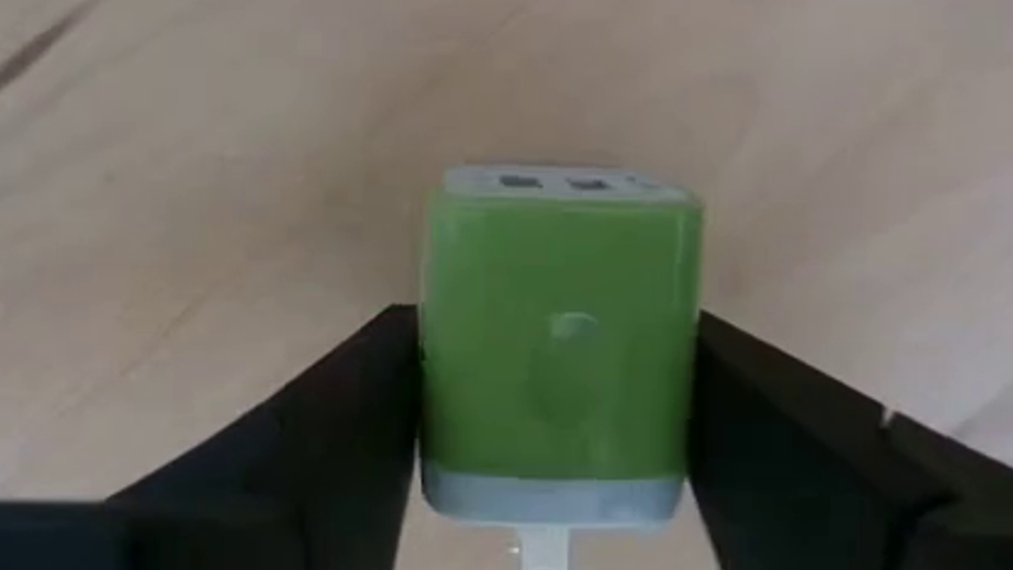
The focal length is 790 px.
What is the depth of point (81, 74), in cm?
11.3
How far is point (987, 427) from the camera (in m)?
0.127
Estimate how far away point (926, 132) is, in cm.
11.9
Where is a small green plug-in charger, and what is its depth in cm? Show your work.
Position in the image: (563, 254)
Endpoints: (424, 383), (687, 392)
Apparent size = √((687 − 424)² + (392 − 383)²) = 263 px
Physical size ≈ 3.0 cm
Depth = focal length × physical size ÷ apparent size = 790 × 3.0 ÷ 263 = 9.0 cm
